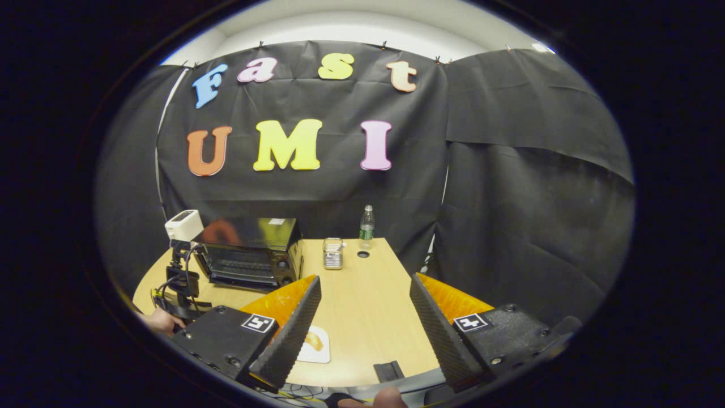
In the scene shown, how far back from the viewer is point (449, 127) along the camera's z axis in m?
0.956

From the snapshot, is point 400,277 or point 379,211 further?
point 379,211

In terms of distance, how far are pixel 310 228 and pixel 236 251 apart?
551 millimetres

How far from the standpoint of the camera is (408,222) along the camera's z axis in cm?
107.5

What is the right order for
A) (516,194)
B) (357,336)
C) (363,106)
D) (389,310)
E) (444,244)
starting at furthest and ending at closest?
(444,244), (363,106), (516,194), (389,310), (357,336)

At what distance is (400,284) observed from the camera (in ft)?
1.830

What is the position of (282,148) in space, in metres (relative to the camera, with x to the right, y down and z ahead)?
(-0.407, -0.345, 0.814)

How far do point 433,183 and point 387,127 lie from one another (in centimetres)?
46.2

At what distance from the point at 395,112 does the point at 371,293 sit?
3.230ft

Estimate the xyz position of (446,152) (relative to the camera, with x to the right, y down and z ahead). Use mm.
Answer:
(513, -396, 1002)

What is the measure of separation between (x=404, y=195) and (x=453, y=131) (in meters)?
0.561

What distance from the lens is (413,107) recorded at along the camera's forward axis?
87.3 centimetres

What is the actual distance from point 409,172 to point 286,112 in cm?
77.5

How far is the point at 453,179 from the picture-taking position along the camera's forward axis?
3.227ft

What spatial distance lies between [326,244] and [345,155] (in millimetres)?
509

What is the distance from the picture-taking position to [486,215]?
29.91 inches

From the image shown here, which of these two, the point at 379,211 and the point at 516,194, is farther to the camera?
the point at 379,211

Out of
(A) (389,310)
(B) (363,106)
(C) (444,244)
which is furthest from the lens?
(C) (444,244)

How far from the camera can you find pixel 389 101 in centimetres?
86.0

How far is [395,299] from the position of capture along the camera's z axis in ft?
1.602

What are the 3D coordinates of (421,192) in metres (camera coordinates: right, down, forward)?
(0.339, -0.102, 1.031)

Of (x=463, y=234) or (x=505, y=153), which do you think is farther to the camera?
(x=463, y=234)

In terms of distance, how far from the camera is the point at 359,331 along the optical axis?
36.5 centimetres
